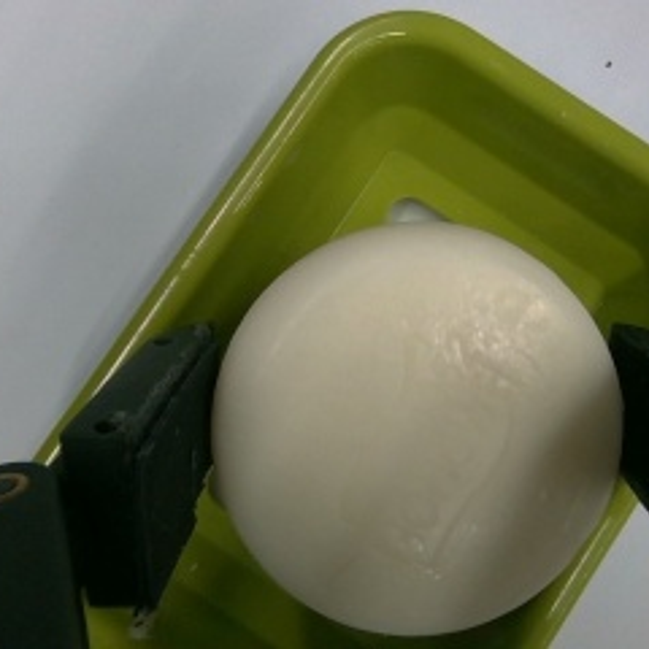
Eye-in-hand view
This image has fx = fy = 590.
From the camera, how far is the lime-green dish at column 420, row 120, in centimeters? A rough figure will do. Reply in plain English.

The distance between the lens and the lime-green dish at column 420, row 120 is 13 centimeters.

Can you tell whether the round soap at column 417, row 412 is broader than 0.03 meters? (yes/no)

yes

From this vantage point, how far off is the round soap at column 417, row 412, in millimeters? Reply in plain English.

The distance from the camera to the round soap at column 417, row 412 is 76 millimeters.

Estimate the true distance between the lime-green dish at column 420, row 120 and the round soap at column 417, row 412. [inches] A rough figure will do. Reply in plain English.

Straight-line distance, the lime-green dish at column 420, row 120 to the round soap at column 417, row 412: 3 inches.

